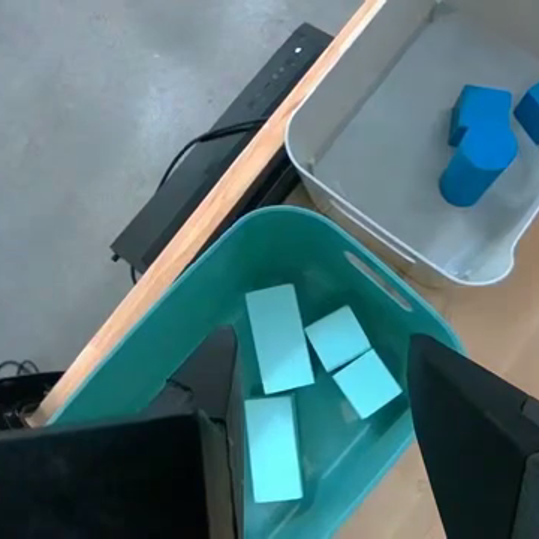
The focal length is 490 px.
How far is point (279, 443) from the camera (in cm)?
28.3
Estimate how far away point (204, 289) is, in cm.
26.4
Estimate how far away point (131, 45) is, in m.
1.26
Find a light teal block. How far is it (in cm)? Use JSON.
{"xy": [280, 349], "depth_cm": 28.0}
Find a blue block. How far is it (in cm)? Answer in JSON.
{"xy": [536, 110], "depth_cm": 30.5}
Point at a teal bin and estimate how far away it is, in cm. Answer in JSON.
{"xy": [283, 246], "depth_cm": 28.4}
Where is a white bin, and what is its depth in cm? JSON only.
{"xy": [367, 129], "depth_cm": 32.8}
